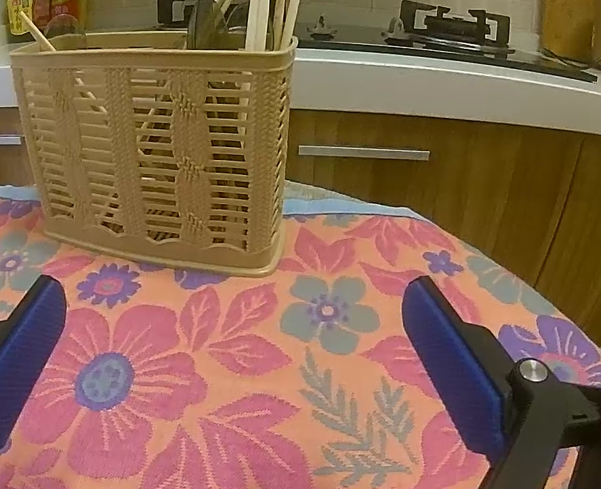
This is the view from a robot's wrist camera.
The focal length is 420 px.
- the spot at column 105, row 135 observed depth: 223mm
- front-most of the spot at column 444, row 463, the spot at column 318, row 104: the spot at column 444, row 463
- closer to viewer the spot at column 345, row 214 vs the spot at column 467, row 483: the spot at column 467, row 483
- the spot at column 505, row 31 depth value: 642mm
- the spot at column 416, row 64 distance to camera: 389mm
